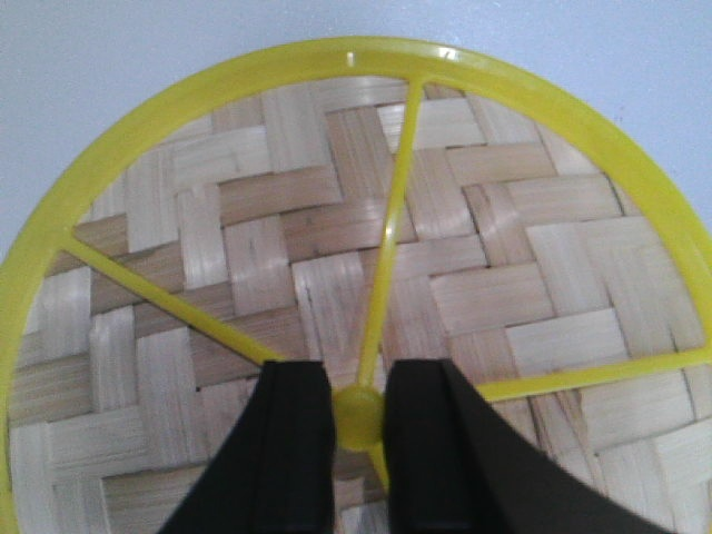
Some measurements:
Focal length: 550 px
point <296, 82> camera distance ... 0.161 metres.
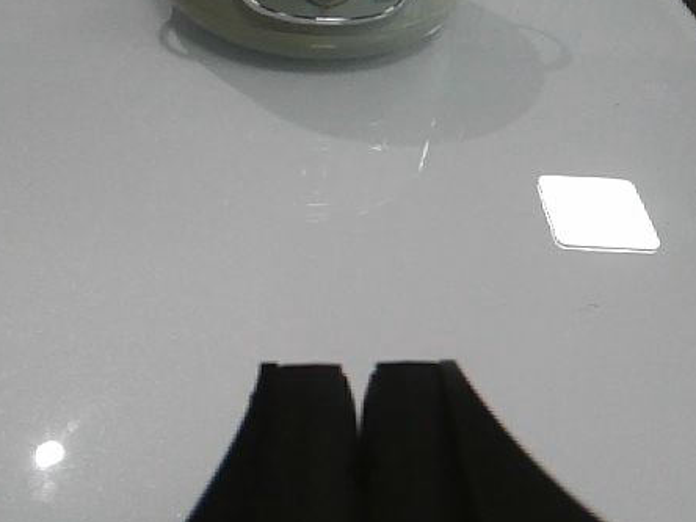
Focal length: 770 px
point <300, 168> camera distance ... 0.484 metres.
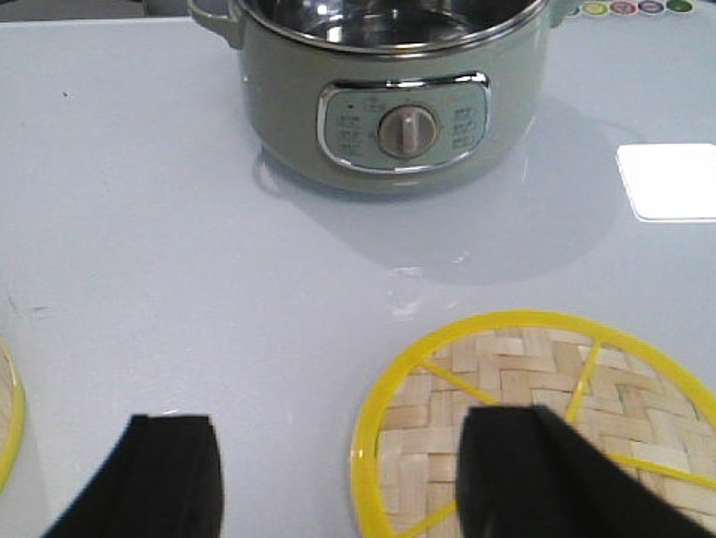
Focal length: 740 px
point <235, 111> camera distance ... 0.673 metres.
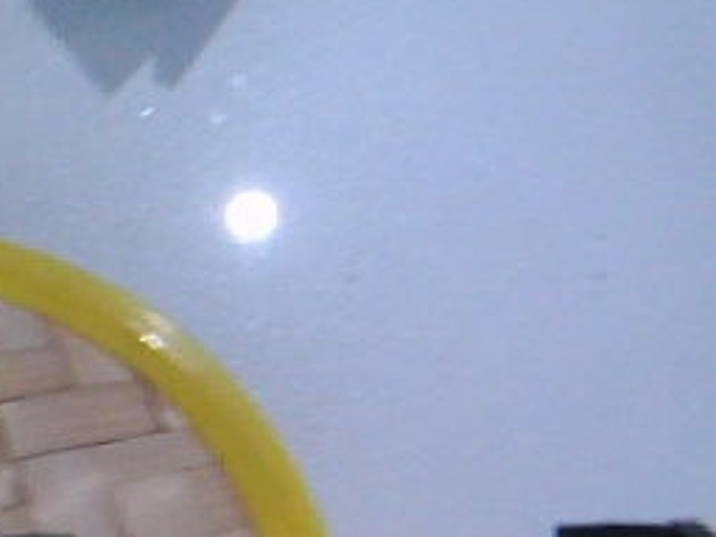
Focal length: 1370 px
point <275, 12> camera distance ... 0.500 metres.
